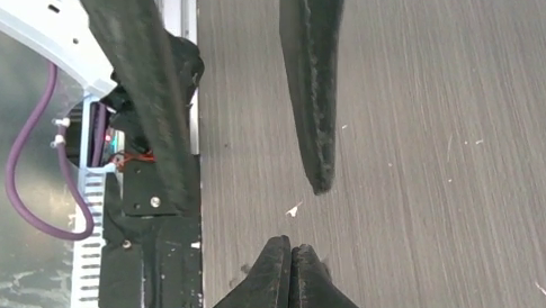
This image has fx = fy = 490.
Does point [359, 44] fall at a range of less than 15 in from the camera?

no

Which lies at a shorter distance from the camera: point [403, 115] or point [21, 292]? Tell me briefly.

point [21, 292]

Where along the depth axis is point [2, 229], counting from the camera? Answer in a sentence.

It's 19.8 in away.

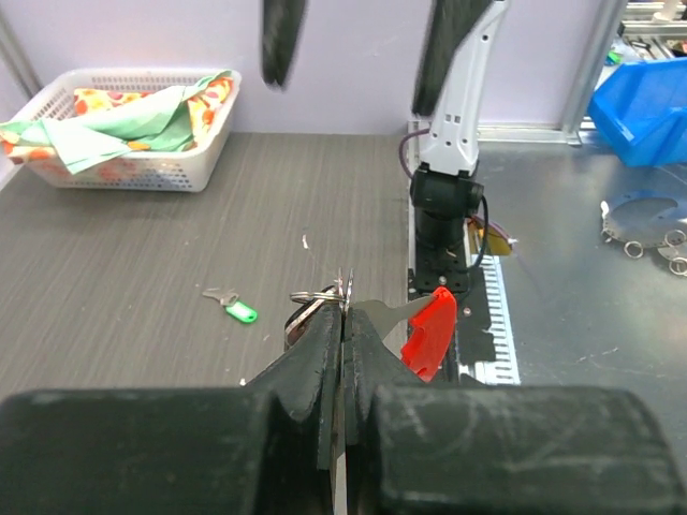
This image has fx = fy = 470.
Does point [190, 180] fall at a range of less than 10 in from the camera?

no

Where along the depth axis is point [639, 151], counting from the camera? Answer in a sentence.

It's 29.4 in away.

